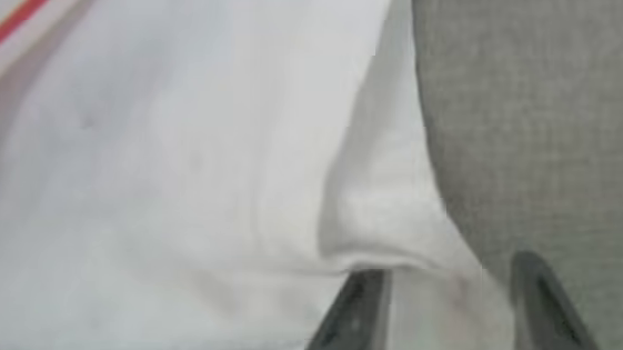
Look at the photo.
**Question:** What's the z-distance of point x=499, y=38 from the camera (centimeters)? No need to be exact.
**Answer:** 13 centimeters

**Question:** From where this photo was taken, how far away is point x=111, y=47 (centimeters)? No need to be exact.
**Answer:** 14 centimeters

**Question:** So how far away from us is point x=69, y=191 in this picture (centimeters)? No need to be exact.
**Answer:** 13 centimeters

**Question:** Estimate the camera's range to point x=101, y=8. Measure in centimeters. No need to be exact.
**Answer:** 14 centimeters

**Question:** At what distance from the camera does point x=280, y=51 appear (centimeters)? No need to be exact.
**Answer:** 13 centimeters

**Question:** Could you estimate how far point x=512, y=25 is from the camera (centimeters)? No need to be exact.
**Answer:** 13 centimeters

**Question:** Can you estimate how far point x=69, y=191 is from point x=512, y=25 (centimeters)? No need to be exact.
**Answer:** 11 centimeters

